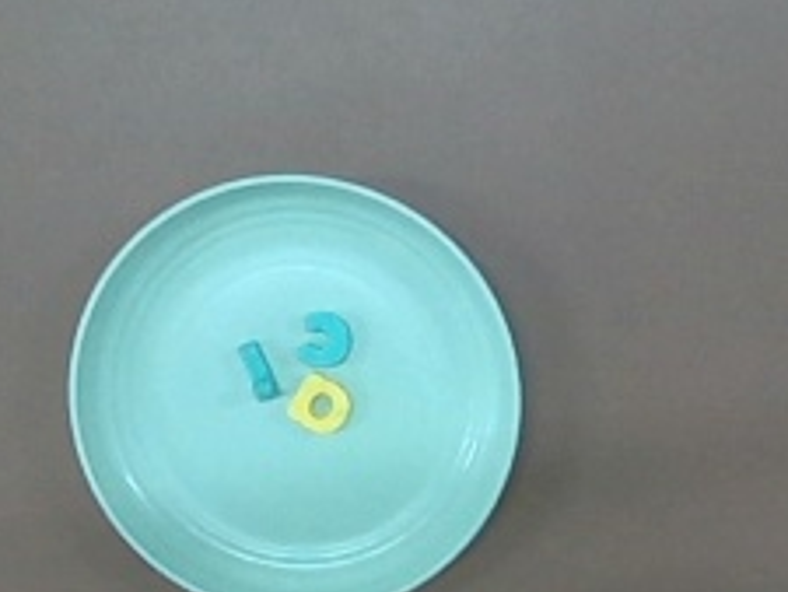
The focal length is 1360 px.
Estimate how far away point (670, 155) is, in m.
0.60
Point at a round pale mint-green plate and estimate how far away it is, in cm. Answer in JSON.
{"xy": [274, 516], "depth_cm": 62.4}
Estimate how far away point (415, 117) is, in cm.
59.1
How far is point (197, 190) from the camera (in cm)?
59.8
